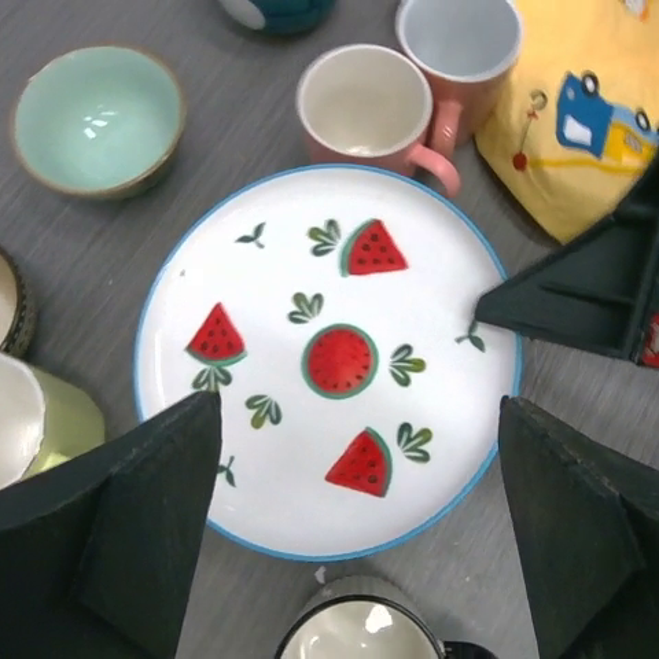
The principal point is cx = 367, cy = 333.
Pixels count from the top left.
**Question:** Where is the white mug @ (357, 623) located with respect to the camera? Answer as x, y, z in centimetres, with axes x right, y up, z backward.
**Answer:** (-0.5, -15.2, -30.9)

